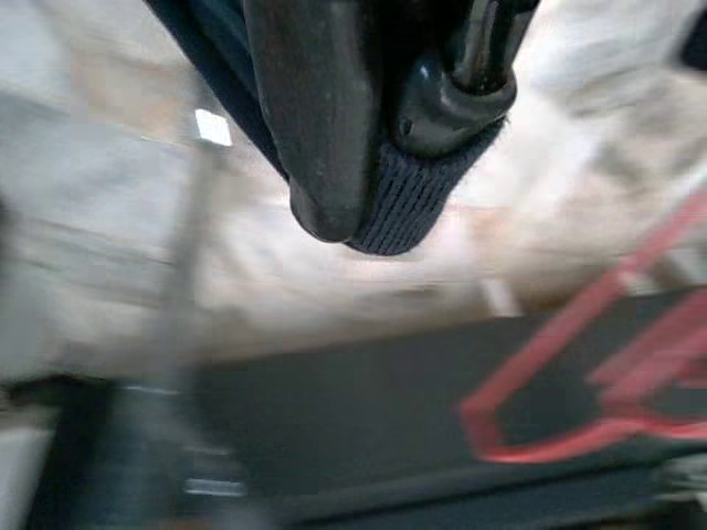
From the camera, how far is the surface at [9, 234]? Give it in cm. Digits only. 79.5
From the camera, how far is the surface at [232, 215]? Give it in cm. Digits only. 80.4
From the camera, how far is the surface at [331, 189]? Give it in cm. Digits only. 7.1
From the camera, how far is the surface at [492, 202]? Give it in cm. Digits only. 89.4
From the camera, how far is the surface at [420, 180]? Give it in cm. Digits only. 6.9
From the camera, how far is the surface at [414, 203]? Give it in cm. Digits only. 7.4
